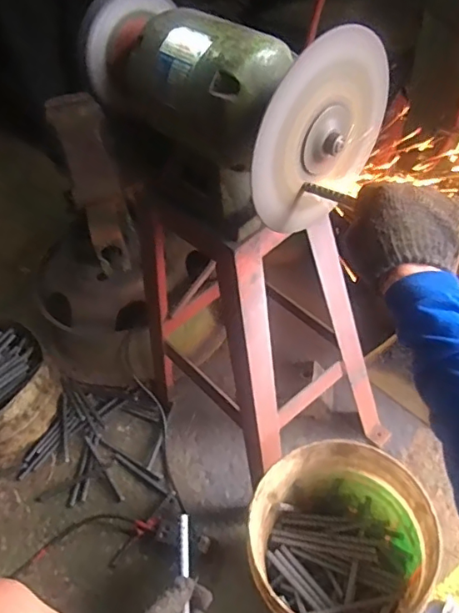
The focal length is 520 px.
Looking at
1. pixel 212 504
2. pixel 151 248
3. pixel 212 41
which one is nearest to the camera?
pixel 212 41

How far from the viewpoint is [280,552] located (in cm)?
94.9

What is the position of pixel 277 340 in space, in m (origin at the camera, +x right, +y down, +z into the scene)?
(0.114, 0.081, 1.232)

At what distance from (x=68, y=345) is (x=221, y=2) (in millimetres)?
1271

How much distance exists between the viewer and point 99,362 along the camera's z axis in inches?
53.15

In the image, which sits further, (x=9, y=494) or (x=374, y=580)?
(x=9, y=494)

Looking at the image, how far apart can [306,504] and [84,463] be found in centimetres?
53.8

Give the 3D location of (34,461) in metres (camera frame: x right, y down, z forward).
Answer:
(-0.468, 0.372, 1.261)

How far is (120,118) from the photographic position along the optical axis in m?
0.85

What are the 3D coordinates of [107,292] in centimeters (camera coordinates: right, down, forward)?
(-29.0, -3.4, 124.3)

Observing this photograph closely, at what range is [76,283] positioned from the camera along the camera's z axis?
1.28 metres

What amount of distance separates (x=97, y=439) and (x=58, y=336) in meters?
0.29

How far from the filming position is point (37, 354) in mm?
1278

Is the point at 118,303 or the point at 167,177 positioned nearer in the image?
the point at 167,177

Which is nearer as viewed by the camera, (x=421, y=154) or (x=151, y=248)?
(x=421, y=154)

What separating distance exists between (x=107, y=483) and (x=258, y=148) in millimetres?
965

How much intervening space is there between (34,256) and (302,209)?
51.91 inches

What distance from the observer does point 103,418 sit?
1303 millimetres

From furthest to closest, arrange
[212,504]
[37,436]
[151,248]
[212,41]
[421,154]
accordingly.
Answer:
1. [37,436]
2. [212,504]
3. [151,248]
4. [421,154]
5. [212,41]

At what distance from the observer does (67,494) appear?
119.3 centimetres

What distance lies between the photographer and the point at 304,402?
1000 mm

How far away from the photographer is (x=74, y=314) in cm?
128.9

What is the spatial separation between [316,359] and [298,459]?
1.205 ft
